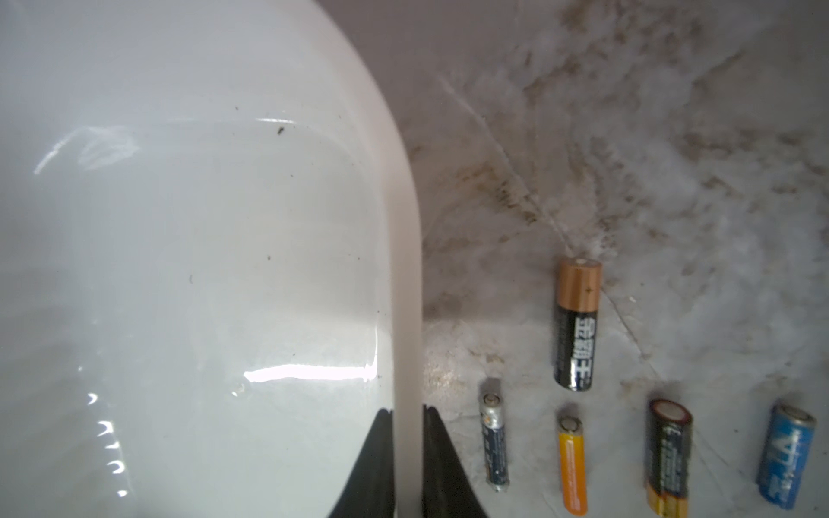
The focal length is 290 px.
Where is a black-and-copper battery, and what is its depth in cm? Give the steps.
Location: (580, 272)
Edges: (569, 389), (581, 258)
Size in pixels = sqrt((581 - 569)^2 + (389 - 258)^2) = 132 px
Actual size ≈ 4.9 cm
Distance = focal length * actual size / size in pixels = 290 * 4.9 / 132 = 10.8 cm
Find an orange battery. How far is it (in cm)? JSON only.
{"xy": [571, 437], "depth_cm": 12.6}
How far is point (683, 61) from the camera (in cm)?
10.1
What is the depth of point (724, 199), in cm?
11.0
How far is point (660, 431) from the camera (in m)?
0.12
